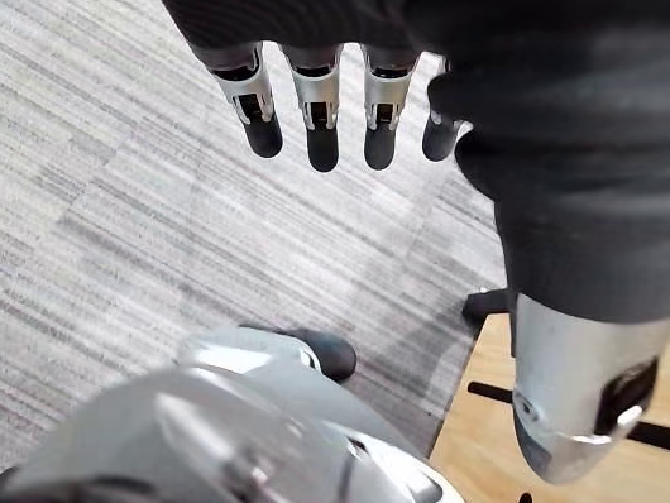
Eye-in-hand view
Query: i need the depth for the spot at x=497, y=322
Report lengths in mm. Digits only.
Result: 586
Query: What depth would a depth sensor at the camera report for the spot at x=560, y=250, in mm? Digits only.
Result: 60
Query: Depth reading at the spot at x=338, y=220, in mm? Digits only.
Result: 614
